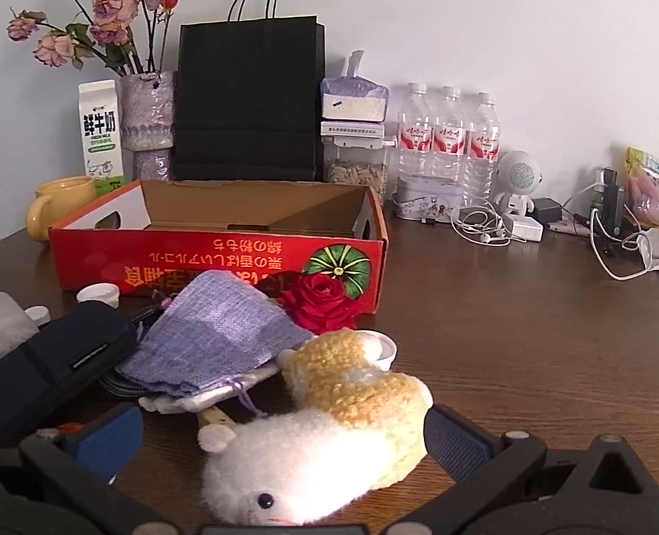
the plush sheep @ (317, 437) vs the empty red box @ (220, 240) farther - The empty red box
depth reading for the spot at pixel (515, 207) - 74 cm
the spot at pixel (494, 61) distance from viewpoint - 70 cm
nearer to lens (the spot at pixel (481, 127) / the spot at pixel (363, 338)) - The spot at pixel (363, 338)
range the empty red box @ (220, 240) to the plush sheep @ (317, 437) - 22 cm
